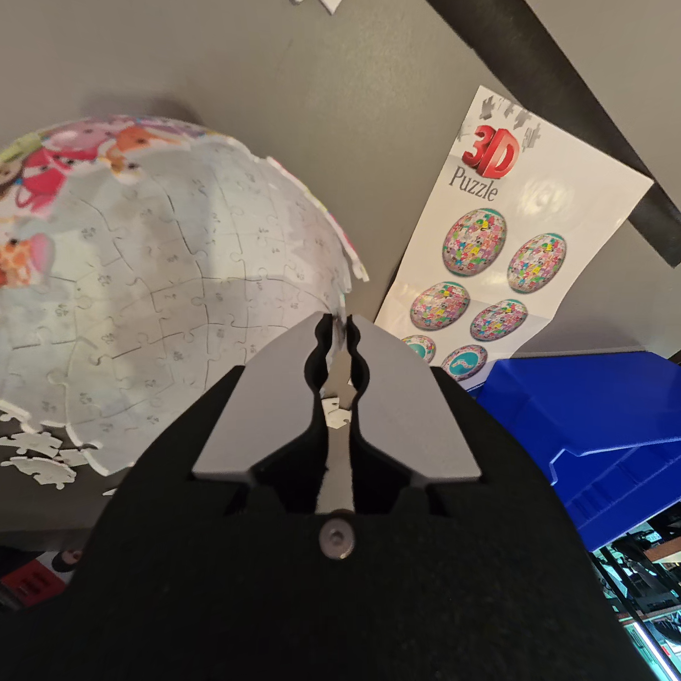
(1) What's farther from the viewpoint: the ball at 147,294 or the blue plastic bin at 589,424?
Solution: blue plastic bin
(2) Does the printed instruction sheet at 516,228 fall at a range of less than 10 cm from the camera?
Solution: No.
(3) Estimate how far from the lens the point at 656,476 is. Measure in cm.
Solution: 30.7
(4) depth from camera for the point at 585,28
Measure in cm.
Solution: 13.7
